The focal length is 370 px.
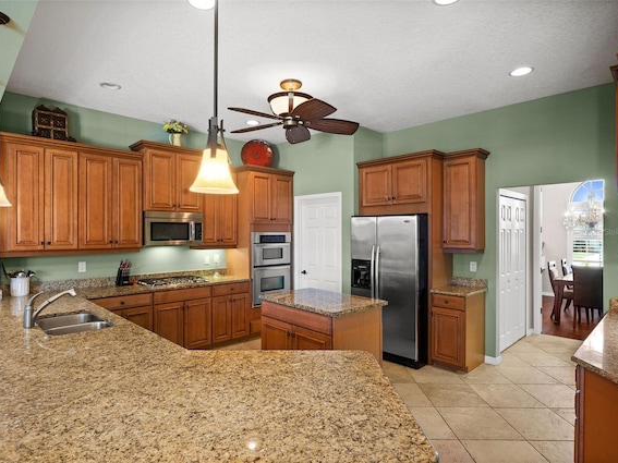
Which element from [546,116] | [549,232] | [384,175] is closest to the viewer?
[546,116]

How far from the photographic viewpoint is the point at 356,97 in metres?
3.81

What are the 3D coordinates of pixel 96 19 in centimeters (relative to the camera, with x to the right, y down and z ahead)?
(-137, -137, 232)

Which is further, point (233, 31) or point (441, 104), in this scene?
point (441, 104)

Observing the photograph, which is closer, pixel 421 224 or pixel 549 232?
pixel 421 224

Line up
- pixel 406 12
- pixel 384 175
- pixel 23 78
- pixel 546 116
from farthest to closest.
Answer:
pixel 384 175 > pixel 546 116 > pixel 23 78 > pixel 406 12

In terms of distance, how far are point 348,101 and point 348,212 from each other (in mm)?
1495

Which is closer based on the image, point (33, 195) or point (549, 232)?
point (33, 195)

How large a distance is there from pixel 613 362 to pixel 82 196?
4379 millimetres

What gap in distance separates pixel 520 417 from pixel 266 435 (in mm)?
2912

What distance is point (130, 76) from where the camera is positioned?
3209 mm

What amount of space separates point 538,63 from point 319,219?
304 centimetres

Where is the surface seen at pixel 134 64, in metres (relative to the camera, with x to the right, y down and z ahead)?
(-1.43, -1.37, 2.97)

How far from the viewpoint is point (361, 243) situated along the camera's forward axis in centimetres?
463

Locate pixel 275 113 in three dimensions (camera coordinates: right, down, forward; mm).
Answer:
(-319, -1096, 3423)

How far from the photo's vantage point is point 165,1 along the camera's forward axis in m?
2.16

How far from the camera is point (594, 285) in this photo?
18.8 feet

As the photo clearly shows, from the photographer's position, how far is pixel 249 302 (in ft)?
16.3

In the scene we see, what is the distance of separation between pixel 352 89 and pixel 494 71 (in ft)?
4.02

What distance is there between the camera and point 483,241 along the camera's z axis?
14.1 ft

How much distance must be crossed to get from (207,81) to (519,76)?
280 centimetres

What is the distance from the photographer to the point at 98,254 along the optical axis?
13.5 ft

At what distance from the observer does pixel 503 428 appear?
2906 mm
